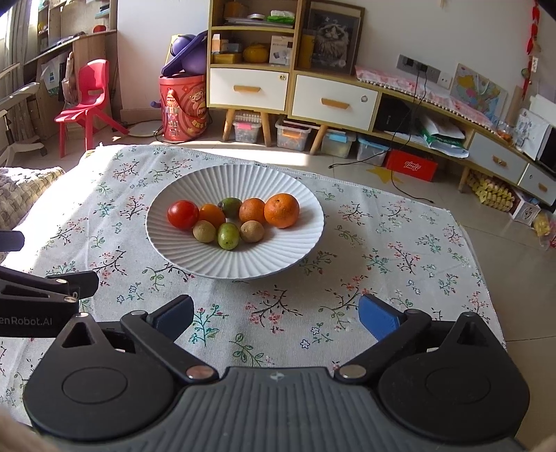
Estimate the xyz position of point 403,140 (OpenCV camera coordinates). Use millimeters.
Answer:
(597, -450, 1052)

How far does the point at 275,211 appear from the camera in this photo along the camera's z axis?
0.29m

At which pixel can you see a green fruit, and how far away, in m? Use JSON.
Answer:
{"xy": [230, 206], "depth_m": 0.321}

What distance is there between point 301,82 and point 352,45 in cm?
39.4

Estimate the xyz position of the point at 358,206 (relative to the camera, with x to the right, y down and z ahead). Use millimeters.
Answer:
(135, -50, 407)

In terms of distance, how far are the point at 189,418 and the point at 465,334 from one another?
89 millimetres

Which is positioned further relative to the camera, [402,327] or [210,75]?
[210,75]

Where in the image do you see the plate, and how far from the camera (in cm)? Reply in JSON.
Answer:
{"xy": [243, 264], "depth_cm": 26.0}

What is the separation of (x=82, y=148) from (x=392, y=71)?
1.77 meters

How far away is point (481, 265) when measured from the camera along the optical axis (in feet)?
2.78

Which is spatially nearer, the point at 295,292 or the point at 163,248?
the point at 163,248

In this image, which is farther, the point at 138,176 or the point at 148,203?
the point at 138,176

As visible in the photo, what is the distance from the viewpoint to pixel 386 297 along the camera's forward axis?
279 millimetres

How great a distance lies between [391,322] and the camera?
0.09 m

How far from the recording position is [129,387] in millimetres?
44

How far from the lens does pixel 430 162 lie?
1125 millimetres

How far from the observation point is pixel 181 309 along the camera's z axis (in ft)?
0.35

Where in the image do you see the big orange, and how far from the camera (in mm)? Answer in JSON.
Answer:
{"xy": [281, 210], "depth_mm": 291}

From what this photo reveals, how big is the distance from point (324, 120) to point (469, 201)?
923 millimetres

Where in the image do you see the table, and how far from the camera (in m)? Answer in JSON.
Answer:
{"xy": [399, 264], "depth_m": 0.322}

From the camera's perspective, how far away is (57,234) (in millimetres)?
278
